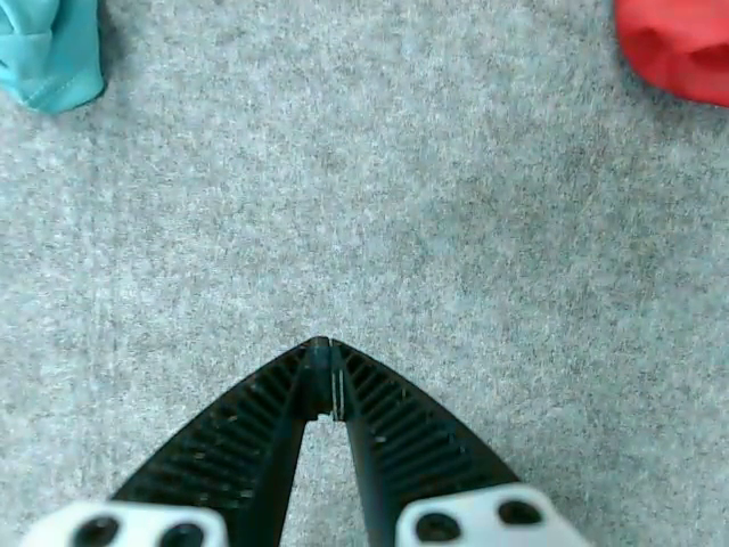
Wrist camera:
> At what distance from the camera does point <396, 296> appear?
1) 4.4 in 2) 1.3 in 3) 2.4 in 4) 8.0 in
4) 8.0 in
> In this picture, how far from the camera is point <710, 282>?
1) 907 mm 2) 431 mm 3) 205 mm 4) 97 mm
3) 205 mm
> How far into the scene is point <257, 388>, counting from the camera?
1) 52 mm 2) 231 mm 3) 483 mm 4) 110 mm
4) 110 mm
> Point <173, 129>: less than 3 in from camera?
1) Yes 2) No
2) No
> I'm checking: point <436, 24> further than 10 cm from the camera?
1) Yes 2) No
1) Yes
